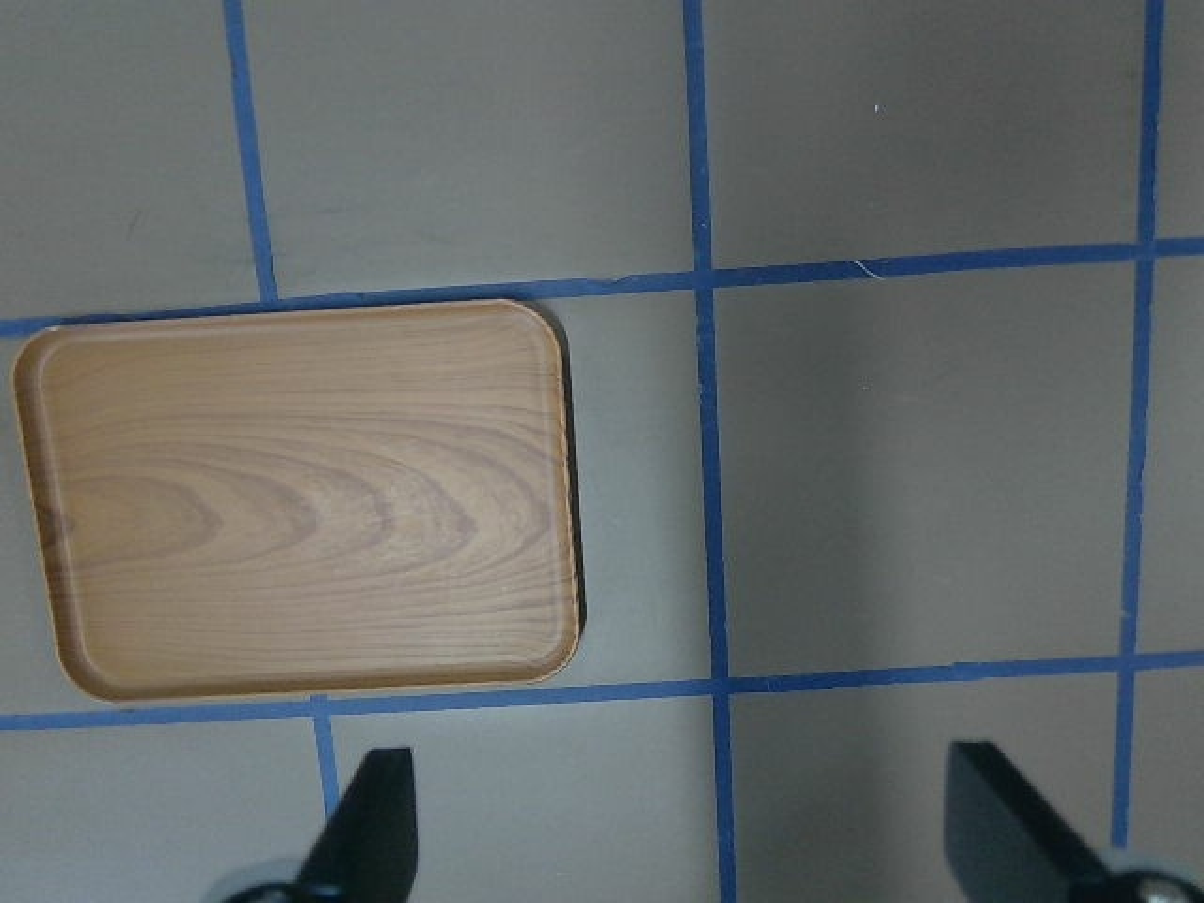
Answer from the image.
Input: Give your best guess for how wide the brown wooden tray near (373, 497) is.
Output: 31.0 centimeters
